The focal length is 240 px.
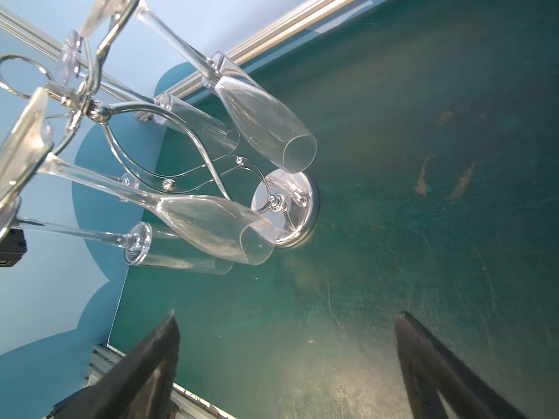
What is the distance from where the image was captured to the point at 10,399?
593 millimetres

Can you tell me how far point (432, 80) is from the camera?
1.148ft

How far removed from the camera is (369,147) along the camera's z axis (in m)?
0.381

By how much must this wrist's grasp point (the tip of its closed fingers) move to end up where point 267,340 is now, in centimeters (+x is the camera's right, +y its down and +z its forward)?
(-1.9, 15.6, 30.6)

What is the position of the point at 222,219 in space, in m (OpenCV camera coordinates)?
(-0.051, 0.008, 0.215)

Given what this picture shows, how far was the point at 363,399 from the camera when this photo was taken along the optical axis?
1.005 feet

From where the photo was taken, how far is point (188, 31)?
0.566 m

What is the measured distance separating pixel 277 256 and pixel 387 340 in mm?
201

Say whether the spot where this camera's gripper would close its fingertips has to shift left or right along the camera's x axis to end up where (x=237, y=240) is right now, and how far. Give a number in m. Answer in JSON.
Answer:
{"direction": "left", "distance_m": 0.040}

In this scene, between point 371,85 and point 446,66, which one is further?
point 371,85

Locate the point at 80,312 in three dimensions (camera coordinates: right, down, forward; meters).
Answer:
(-0.563, 0.271, 0.698)

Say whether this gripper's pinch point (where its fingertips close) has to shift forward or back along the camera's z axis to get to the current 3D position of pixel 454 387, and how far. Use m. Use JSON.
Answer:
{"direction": "back", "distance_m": 0.031}

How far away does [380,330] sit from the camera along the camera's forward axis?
31.2cm

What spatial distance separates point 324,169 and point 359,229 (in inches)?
4.79

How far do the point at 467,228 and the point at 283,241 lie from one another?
0.846 ft

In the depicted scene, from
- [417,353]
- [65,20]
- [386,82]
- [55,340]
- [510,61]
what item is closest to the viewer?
[417,353]

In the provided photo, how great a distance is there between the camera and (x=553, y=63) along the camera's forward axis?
0.892ft

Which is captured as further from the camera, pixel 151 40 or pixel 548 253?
pixel 151 40

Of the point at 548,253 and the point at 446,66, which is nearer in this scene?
the point at 548,253

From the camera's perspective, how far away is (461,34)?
1.118 ft

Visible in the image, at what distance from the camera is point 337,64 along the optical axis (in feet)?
1.531

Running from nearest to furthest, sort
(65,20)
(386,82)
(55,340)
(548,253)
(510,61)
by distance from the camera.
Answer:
(548,253)
(510,61)
(386,82)
(65,20)
(55,340)

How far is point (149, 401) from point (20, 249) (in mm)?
325

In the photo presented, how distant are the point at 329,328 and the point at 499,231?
0.238 metres

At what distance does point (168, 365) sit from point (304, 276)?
12.34 inches

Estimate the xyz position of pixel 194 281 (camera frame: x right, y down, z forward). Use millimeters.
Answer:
(-191, 149, 546)

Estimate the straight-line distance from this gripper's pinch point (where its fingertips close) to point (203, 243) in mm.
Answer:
136
